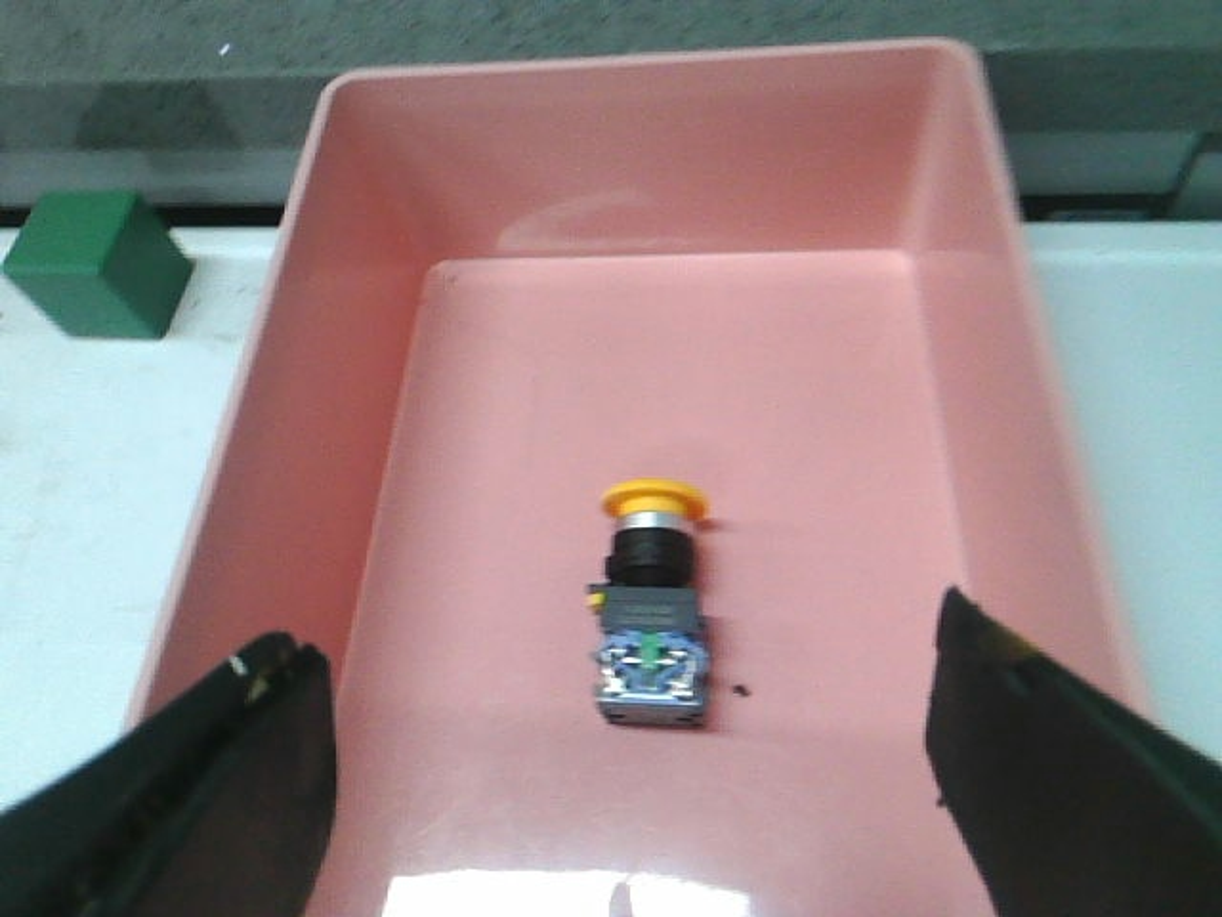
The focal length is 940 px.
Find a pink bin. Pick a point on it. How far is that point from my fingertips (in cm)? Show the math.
Where the fingertips would meet: pixel (629, 694), depth ≈ 11.7 cm
Pink bin: pixel (732, 272), depth ≈ 40.8 cm
Ahead = object depth − fingertip depth = 40.8 − 11.7 = 29.1 cm
Right of the fingertips ≈ 5.2 cm
Down from the fingertips ≈ -10.3 cm
Total distance = √(ahead² + right² + down²) = √(29.1² + 5.2² + (-10.3)²) = 31.3 cm
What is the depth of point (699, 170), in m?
0.373
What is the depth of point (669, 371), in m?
0.385
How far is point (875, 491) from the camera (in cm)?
34.7
